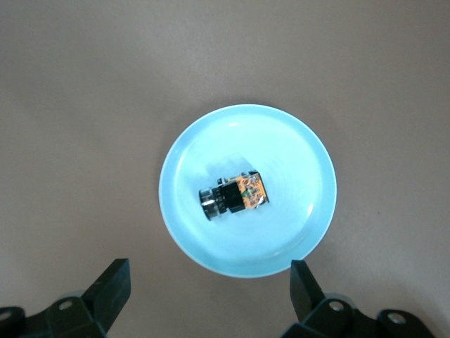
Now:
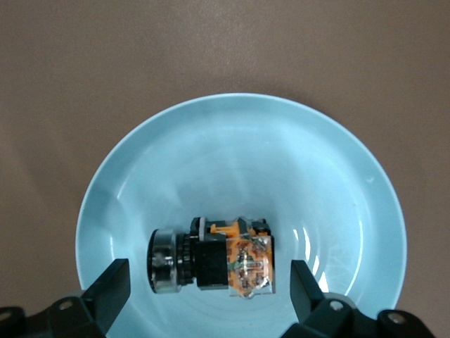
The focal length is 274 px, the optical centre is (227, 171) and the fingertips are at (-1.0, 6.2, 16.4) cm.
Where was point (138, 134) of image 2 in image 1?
[177, 145]
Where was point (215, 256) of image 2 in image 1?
[233, 191]
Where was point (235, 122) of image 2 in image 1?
[226, 122]
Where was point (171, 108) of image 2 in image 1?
[190, 126]
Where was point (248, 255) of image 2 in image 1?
[250, 186]
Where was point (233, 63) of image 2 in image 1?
[214, 93]
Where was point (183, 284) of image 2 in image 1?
[222, 212]
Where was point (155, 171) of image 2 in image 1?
[190, 162]
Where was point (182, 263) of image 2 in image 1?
[218, 200]
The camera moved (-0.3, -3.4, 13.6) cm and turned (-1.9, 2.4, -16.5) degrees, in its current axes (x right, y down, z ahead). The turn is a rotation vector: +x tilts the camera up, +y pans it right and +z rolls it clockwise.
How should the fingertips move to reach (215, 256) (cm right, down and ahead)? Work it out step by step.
In image 1: (233, 191)
Lens distortion: small
With the camera's turn undone = (233, 191) rotated by (1.9, -2.4, 16.5) degrees = (217, 181)
Parallax in y = 181 - 256 = -75 px
Pixels from centre = 181 - 171 = 10 px
Depth = (focal length * move down - pixels from centre * move ahead) / parallax = (274 * (-3.4) - 10 * 13.6) / (-75) = (-931.6 - 136) / (-75) = -1067.6 / (-75) = 14.2 cm
Right of the camera = (x - centre x) * depth / focal length = (215 - 227) * 14.2 / 274 = -0.6 cm
Down from the camera = (y - centre y) * depth / focal length = (256 - 171) * 14.2 / 274 = 4.4 cm
Offset = (right, down, depth) - fingertips = (-0.6, 4.4, 14.2) - (-1.0, 6.2, 16.4) = (0.4, -1.8, -2.2) cm
Between the fingers? no
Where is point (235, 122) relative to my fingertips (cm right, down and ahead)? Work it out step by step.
In image 1: (226, 122)
Lens distortion: small
With the camera's turn undone = (226, 122) rotated by (1.9, -2.4, 16.5) degrees = (230, 113)
Parallax in y = 113 - 122 = -9 px, too small to triangulate
Depth: about 15.3 cm
Right of the camera = (x - centre x) * depth / focal length = (235 - 227) * 15.3 / 274 = 0.4 cm
Down from the camera = (y - centre y) * depth / focal length = (122 - 171) * 15.3 / 274 = -2.7 cm
Offset = (right, down, depth) - fingertips = (0.4, -2.7, 15.3) - (-1.0, 6.2, 16.4) = (1.4, -8.9, -1.1) cm
Between the fingers? no
